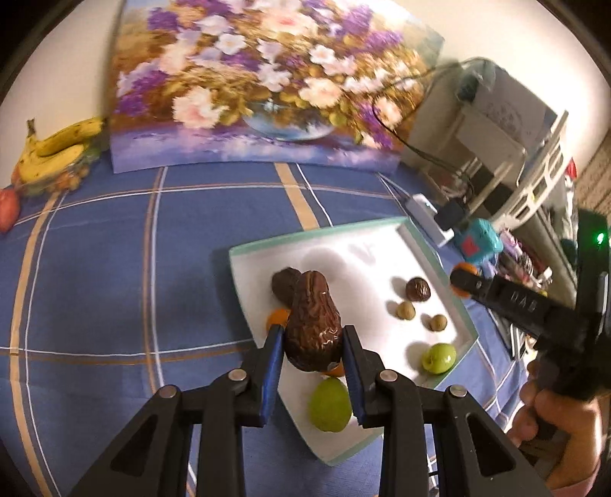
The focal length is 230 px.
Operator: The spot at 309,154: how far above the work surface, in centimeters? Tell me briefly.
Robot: Measured up from the work surface, the spot at 309,154 is at 2.0 cm.
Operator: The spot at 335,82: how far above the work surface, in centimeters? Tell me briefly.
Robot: The spot at 335,82 is 16.5 cm above the work surface.
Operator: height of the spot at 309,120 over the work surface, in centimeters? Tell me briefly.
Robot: The spot at 309,120 is 8.4 cm above the work surface.
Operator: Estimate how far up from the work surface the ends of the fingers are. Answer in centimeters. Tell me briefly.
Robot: The tool tip's height over the work surface is 10.6 cm.
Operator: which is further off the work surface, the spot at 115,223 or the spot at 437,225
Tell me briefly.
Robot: The one that's higher is the spot at 437,225.
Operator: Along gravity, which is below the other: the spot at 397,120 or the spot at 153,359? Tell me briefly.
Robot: Of the spot at 397,120 and the spot at 153,359, the spot at 153,359 is lower.
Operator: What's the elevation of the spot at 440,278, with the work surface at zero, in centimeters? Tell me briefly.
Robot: Relative to the work surface, the height of the spot at 440,278 is 1.9 cm.
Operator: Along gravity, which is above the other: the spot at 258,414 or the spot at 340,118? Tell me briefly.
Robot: Of the spot at 258,414 and the spot at 340,118, the spot at 258,414 is higher.
